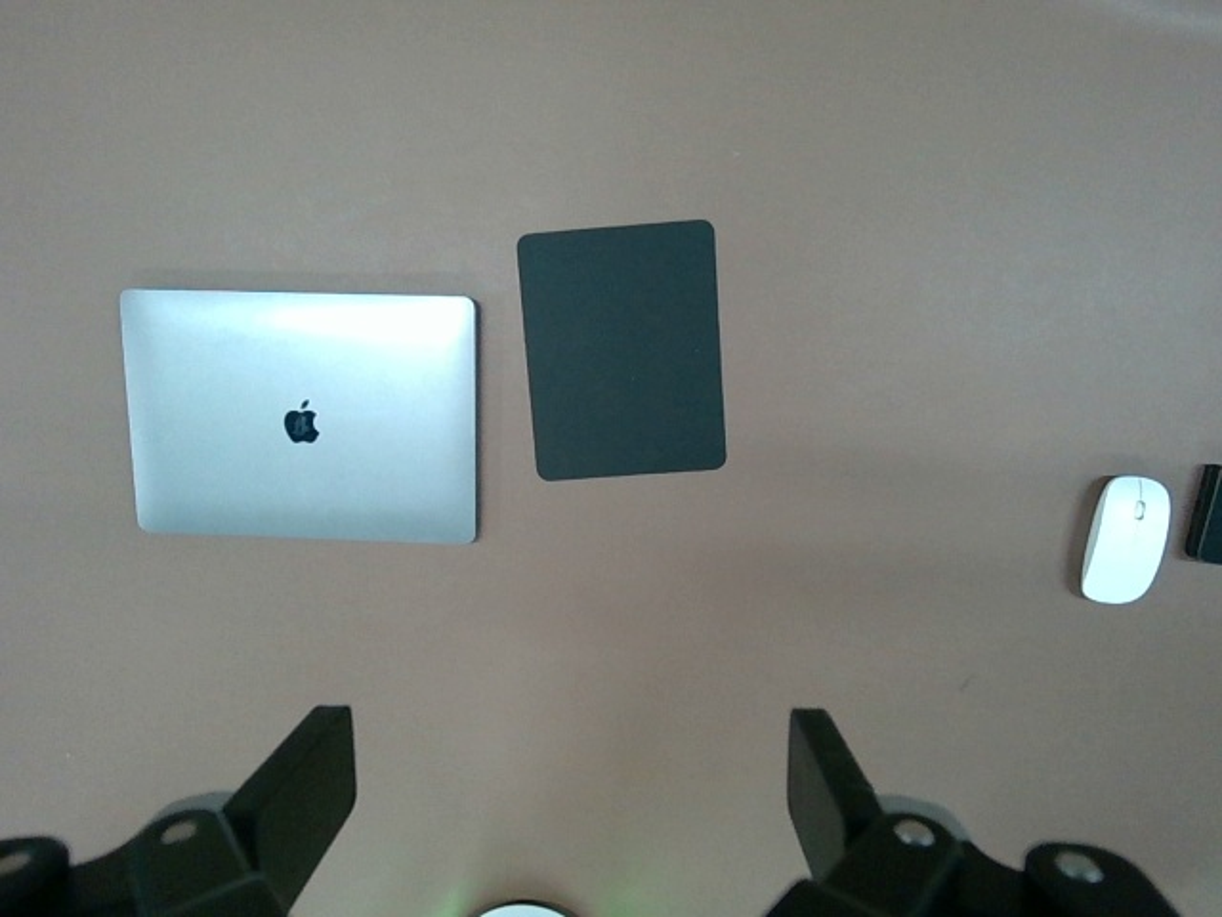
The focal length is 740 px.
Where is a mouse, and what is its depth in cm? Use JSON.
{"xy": [1127, 543], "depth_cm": 62.3}
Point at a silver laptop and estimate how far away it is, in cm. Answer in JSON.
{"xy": [298, 415], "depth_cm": 63.4}
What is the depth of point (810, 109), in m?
0.594
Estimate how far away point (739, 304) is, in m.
0.619
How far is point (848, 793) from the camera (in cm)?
11.7
